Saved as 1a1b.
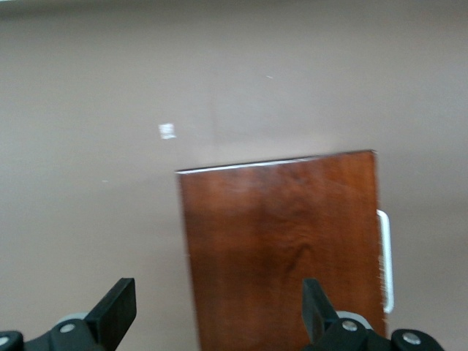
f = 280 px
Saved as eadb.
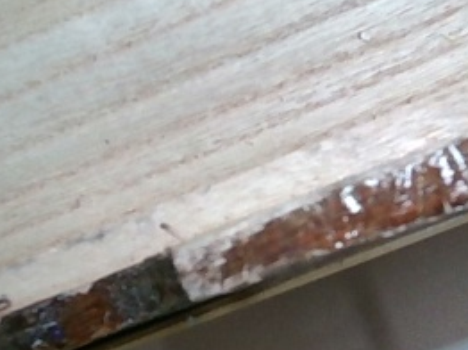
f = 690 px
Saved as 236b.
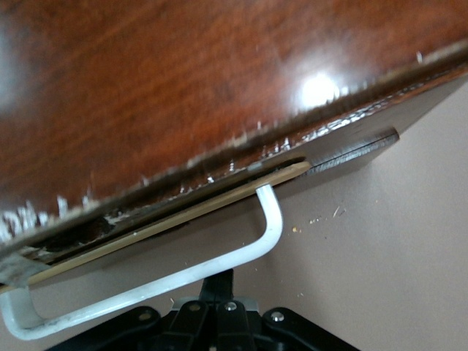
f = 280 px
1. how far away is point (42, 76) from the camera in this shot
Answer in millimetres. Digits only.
106
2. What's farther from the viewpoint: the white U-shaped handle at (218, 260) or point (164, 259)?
point (164, 259)
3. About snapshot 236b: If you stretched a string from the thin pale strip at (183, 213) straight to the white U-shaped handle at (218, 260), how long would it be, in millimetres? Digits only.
30
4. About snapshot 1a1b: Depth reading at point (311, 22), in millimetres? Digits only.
553
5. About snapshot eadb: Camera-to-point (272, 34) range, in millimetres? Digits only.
169
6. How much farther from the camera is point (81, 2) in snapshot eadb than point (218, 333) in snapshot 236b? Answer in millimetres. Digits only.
82
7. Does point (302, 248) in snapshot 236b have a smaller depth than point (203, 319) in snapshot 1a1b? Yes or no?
Yes
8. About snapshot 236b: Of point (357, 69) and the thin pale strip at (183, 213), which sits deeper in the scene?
thin pale strip at (183, 213)
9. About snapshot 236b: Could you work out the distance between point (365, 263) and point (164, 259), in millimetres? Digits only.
206
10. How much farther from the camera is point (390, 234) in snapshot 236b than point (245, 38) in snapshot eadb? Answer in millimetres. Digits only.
94
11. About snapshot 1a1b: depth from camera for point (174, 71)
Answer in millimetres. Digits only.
562
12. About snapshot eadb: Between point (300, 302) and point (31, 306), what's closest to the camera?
point (31, 306)
